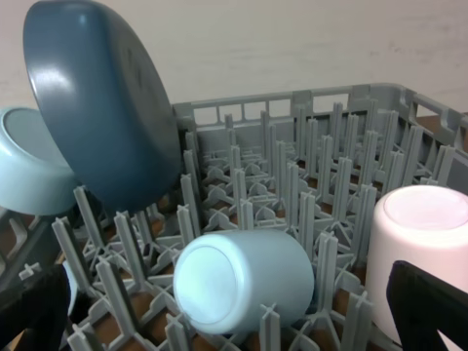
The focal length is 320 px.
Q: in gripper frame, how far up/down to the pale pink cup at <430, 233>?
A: Go 0.029 m down.
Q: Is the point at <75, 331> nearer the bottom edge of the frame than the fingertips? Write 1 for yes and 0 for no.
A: 1.
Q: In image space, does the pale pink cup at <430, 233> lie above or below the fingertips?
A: The pale pink cup at <430, 233> appears above the fingertips in the photo.
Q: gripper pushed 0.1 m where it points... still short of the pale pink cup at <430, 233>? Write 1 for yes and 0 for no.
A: 0
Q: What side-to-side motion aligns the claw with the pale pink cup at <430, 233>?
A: Approximately 0.110 m to the right.
